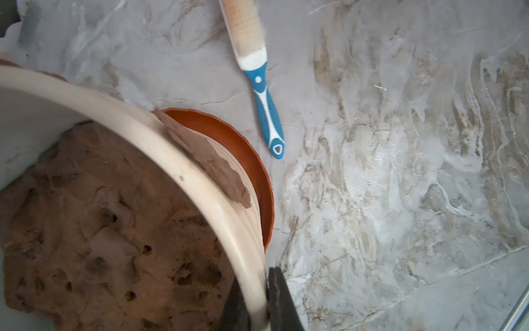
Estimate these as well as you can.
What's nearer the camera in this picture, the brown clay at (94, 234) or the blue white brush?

The brown clay.

